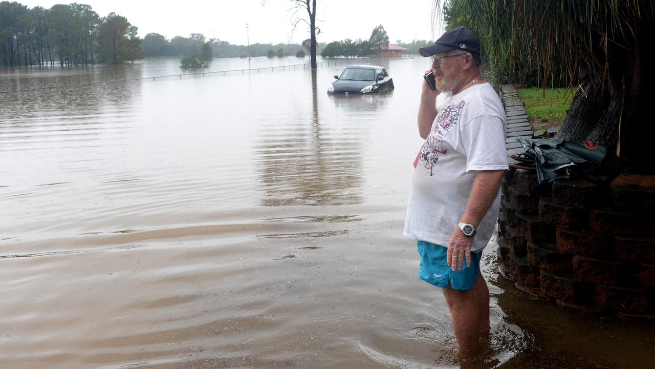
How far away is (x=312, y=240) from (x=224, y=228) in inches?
40.1

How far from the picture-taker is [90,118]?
1595 cm

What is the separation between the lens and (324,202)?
6863 millimetres

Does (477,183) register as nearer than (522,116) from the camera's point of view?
Yes

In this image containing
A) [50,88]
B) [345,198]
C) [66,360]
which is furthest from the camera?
[50,88]

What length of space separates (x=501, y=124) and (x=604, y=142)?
1.76 metres

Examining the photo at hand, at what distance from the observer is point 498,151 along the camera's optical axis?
2746 millimetres

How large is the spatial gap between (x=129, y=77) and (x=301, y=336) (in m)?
41.7

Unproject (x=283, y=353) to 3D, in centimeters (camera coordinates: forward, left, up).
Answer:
(345, 26, -101)

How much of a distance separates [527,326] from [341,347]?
1.20 meters

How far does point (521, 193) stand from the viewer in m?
3.98

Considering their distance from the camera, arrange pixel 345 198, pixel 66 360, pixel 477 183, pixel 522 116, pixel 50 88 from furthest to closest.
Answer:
pixel 50 88, pixel 522 116, pixel 345 198, pixel 66 360, pixel 477 183

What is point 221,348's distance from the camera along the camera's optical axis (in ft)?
11.5

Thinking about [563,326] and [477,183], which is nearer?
[477,183]

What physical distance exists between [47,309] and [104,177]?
4.56 m

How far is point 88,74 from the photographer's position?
4775 centimetres

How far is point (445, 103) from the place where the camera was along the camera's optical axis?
303 cm

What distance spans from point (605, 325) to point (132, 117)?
49.3 ft

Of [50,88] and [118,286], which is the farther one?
[50,88]

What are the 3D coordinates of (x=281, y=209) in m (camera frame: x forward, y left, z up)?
(6.55, 0.52, -0.29)

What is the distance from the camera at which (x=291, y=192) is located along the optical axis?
7.35 meters

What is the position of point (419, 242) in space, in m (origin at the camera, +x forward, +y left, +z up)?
(3.11, -0.49, -0.31)

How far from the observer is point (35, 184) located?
8055mm
